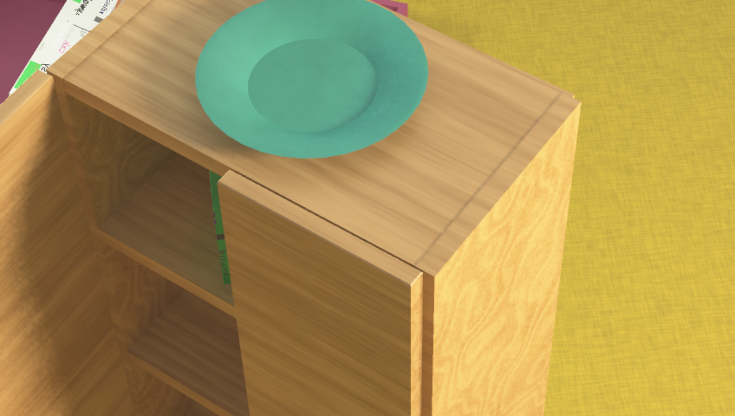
Question: Roughly how far is the spot at (96, 16) from the spot at (176, 161) in the actual scene?
(A) 68 centimetres
(B) 45 centimetres
Answer: A

Question: What's the distance between the spot at (633, 402) and the spot at (116, 25)?
(A) 84 centimetres
(B) 166 centimetres
(C) 327 centimetres
(D) 43 centimetres
Answer: A

Question: How far off is the plate seen at (311, 76) from whoever took this picture?
(A) 220 centimetres
(B) 432 centimetres
(C) 112 centimetres
(D) 57 centimetres
Answer: C

Question: Please tell me the depth of the spot at (633, 402) as seen from the camera.
(A) 278 centimetres
(B) 176 centimetres
(C) 112 centimetres
(D) 437 centimetres
Answer: B

Question: Need depth of the spot at (176, 161) from the camera.
(A) 230 centimetres
(B) 130 centimetres
Answer: B

Question: What's the range from the camera to the spot at (116, 25)?
(A) 116 centimetres
(B) 169 centimetres
Answer: A

Question: The spot at (392, 3) — depth?
(A) 201 centimetres
(B) 693 centimetres
(C) 373 centimetres
Answer: A

Question: Straight-line distance, the plate seen at (311, 76) to the spot at (26, 200)?
(A) 23 centimetres
(B) 35 centimetres
Answer: A

